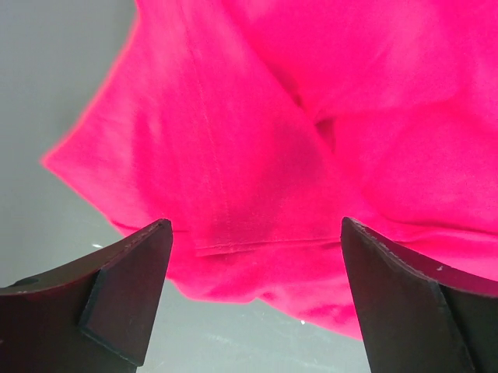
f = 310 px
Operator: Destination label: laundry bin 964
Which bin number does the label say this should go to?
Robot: Bin 964
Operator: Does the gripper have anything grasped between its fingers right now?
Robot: Nothing, its fingers are apart
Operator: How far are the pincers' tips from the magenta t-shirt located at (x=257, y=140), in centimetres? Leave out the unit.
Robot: 4.6
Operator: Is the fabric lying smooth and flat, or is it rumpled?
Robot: It is rumpled, with several creases and folds.
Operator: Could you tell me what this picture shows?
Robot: A bright pink piece of fabric, which looks like a T-shirt, lies on a grey surface beneath two dark gripper fingers.
